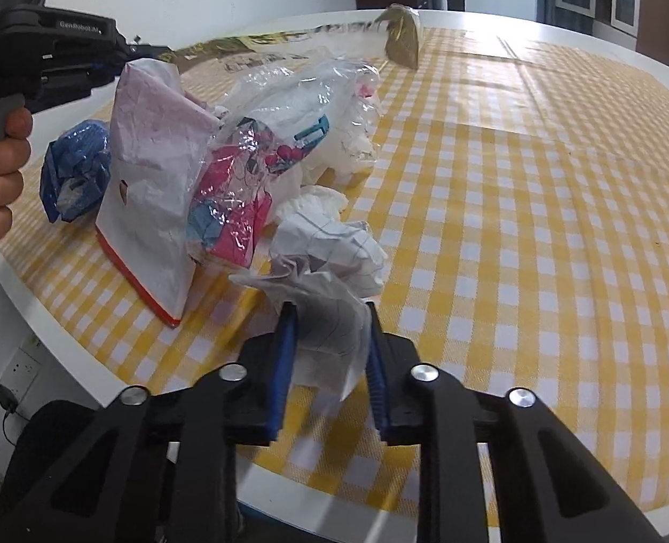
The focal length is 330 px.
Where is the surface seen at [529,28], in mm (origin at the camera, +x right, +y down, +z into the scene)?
(533, -625, 574)

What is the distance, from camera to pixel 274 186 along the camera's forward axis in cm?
14.0

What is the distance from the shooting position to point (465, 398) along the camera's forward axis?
6.9 cm

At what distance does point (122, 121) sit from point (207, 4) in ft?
3.374

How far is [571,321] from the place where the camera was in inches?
4.80

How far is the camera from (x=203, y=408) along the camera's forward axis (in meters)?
0.065

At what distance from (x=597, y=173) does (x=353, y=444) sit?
247mm

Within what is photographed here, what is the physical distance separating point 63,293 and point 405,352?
22.7 centimetres

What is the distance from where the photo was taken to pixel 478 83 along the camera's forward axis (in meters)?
0.302

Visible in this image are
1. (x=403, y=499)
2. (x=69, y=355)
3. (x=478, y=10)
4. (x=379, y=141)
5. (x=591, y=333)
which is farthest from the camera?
(x=478, y=10)

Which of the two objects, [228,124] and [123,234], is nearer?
[228,124]

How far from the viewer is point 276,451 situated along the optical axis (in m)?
0.110

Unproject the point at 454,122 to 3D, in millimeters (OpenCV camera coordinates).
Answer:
(102, -122, 242)

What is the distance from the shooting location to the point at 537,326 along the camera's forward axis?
12.5 centimetres

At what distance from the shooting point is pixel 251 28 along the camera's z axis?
2.821 ft

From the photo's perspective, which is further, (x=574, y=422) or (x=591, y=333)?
(x=591, y=333)

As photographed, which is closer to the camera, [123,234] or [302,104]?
[302,104]

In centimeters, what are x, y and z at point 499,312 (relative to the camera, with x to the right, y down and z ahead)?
(7.4, 2.0, 13.3)

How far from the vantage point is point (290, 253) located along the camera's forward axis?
11.1cm

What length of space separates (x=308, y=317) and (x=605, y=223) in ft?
0.620

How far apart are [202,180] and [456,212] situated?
136 millimetres

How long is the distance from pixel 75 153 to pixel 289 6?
144.3 centimetres

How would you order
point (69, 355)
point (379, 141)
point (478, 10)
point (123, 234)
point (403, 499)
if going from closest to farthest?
point (403, 499) < point (69, 355) < point (123, 234) < point (379, 141) < point (478, 10)
